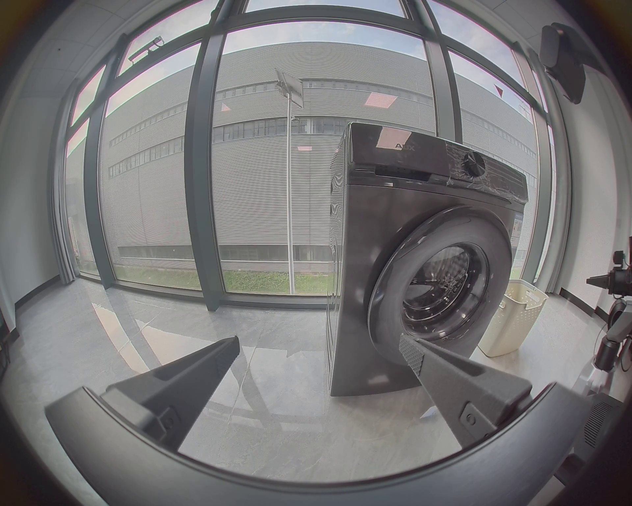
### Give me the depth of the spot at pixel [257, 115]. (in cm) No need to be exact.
78 cm.

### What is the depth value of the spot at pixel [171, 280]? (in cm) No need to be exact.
109 cm.

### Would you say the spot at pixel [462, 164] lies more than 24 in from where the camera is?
No.

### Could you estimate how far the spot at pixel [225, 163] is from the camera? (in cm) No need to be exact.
86 cm.

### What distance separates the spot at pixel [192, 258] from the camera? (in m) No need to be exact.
1.03 m.

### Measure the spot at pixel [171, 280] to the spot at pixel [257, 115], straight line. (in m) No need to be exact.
1.31 m.

